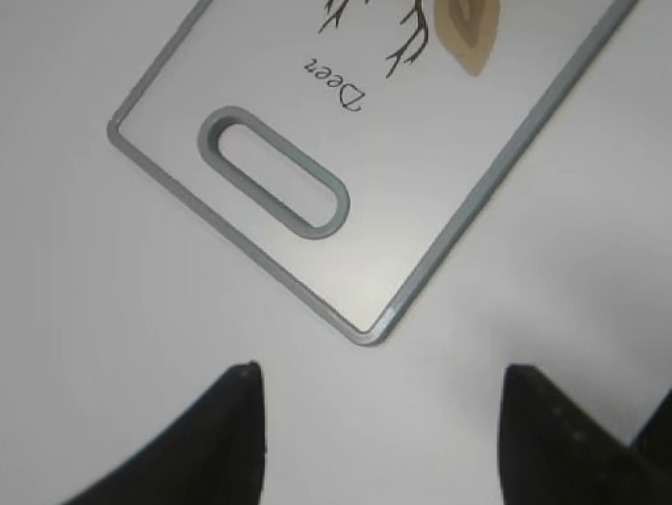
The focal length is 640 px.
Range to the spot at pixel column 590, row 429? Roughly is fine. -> 9 cm.
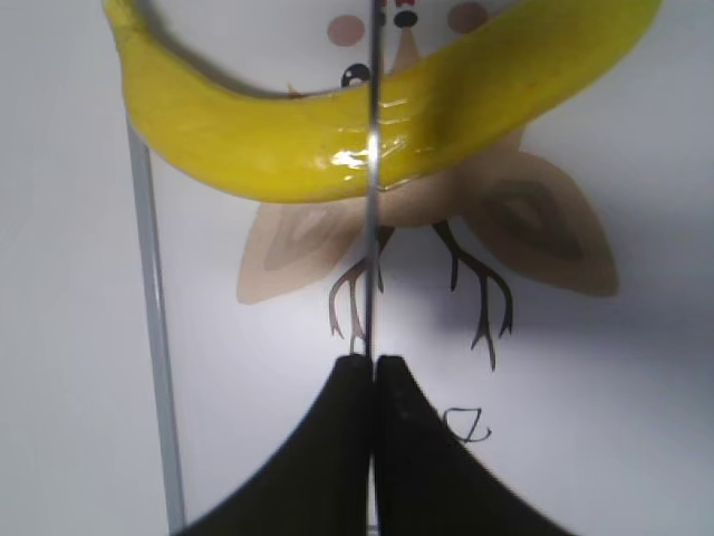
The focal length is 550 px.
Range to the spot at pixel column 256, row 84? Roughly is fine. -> 20 cm.
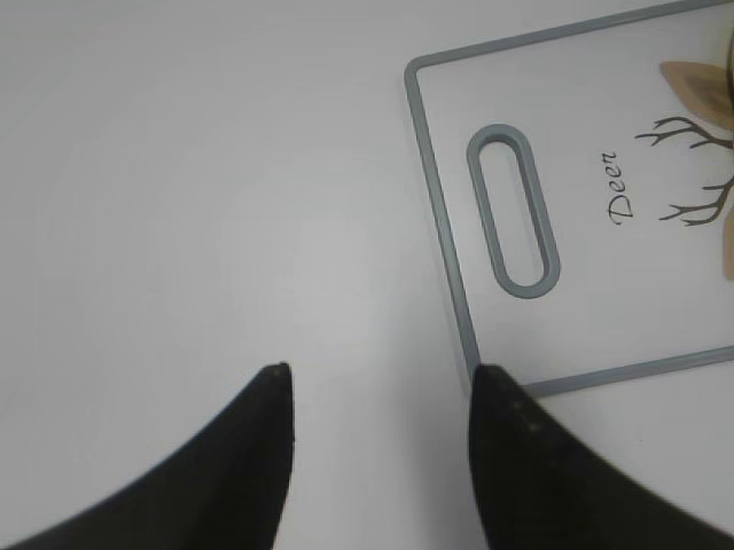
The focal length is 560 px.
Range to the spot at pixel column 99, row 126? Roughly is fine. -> 39 cm.
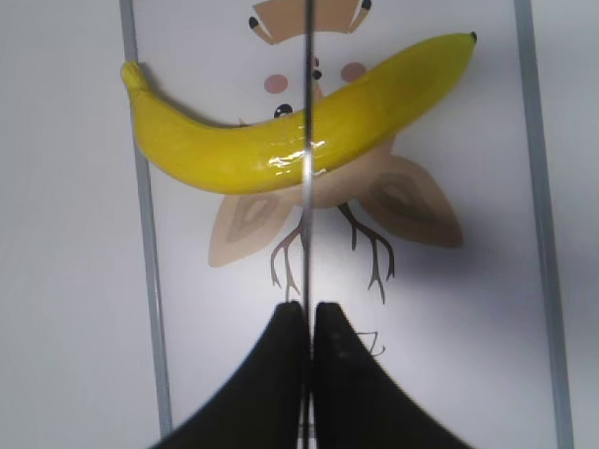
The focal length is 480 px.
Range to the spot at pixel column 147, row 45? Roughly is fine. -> 28 cm.
